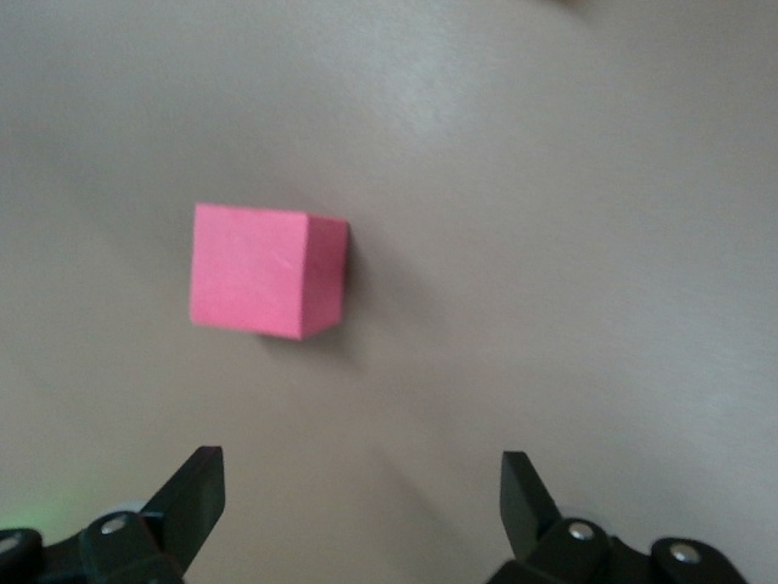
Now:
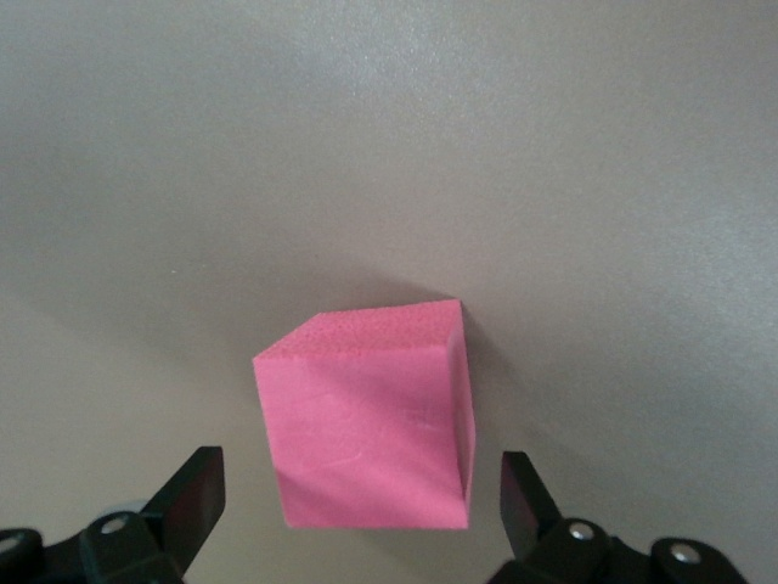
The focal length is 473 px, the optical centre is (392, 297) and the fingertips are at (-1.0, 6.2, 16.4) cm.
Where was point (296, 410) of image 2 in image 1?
[214, 243]
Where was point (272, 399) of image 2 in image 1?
[202, 234]
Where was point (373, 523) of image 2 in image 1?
[244, 326]
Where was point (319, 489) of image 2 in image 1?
[216, 297]
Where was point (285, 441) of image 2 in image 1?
[203, 262]
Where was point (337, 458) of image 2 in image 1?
[231, 278]
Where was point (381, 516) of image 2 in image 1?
[249, 320]
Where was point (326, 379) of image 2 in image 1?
[236, 225]
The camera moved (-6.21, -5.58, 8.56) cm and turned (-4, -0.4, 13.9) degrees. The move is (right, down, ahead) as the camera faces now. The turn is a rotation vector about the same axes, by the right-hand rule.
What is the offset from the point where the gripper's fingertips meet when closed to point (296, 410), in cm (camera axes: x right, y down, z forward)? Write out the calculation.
In image 1: (214, 243)
Lens distortion: small
With the camera's turn undone = (214, 243) rotated by (4, 0.4, -13.9) degrees = (205, 254)
Parallax in y = 254 - 410 = -156 px
Pixels from centre = 254 - 297 = -43 px
Depth = (focal length * move down - pixels from centre * move ahead) / parallax = (473 * (-5.58) - (-43) * 8.56) / (-156) = (-2639.34 - (-368.08)) / (-156) = -2271.26 / (-156) = 14.6 cm
Right of the camera = (x - centre x) * depth / focal length = (296 - 392) * 14.6 / 473 = -3.0 cm
Down from the camera = (y - centre y) * depth / focal length = (410 - 297) * 14.6 / 473 = 3.5 cm
Offset = (right, down, depth) - fingertips = (-3.0, 3.5, 14.6) - (-1.0, 6.2, 16.4) = (-2.0, -2.7, -1.8) cm
Is that point where the fingertips would close? no
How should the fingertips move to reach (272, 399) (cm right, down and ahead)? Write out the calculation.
In image 1: (202, 234)
Lens distortion: small
With the camera's turn undone = (202, 234) rotated by (4, 0.4, -13.9) degrees = (191, 248)
Parallax in y = 248 - 399 = -151 px
Pixels from centre = 248 - 297 = -49 px
Depth = (focal length * move down - pixels from centre * move ahead) / parallax = (473 * (-5.58) - (-49) * 8.56) / (-151) = (-2639.34 - (-419.44)) / (-151) = -2219.9 / (-151) = 14.7 cm
Right of the camera = (x - centre x) * depth / focal length = (272 - 392) * 14.7 / 473 = -3.7 cm
Down from the camera = (y - centre y) * depth / focal length = (399 - 297) * 14.7 / 473 = 3.2 cm
Offset = (right, down, depth) - fingertips = (-3.7, 3.2, 14.7) - (-1.0, 6.2, 16.4) = (-2.7, -3.0, -1.7) cm
Is that point where the fingertips would close? no
